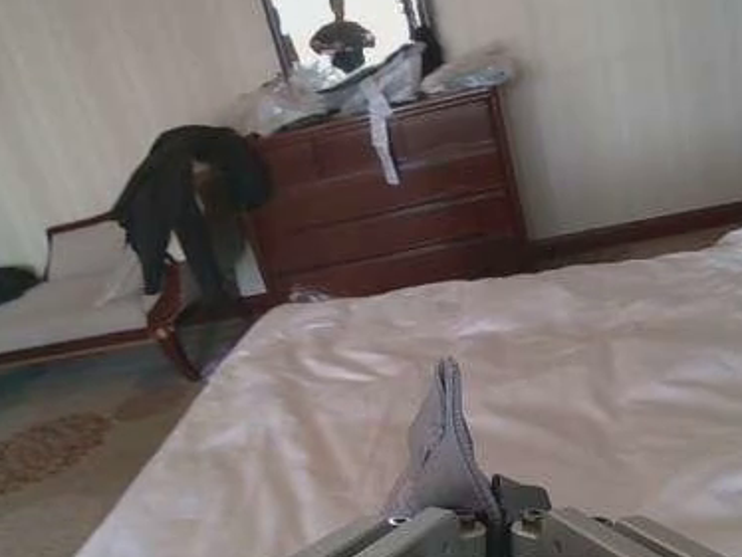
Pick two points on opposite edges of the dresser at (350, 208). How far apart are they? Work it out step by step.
True span ~ 115.6 cm
Edges: (246, 228), (513, 177)
Apparent span = sqrt((513 - 246)**2 + (228 - 177)**2) = 272 px
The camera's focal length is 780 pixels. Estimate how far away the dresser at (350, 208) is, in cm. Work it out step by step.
Depth = focal length * true span / apparent span = 780 * 115.6 / 272 = 331.5 cm
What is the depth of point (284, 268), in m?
3.384
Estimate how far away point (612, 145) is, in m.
3.520
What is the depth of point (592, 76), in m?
3.407
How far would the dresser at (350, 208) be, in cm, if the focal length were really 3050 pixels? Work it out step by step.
Depth = focal length * true span / apparent span = 3050 * 115.6 / 272 = 1296.2 cm
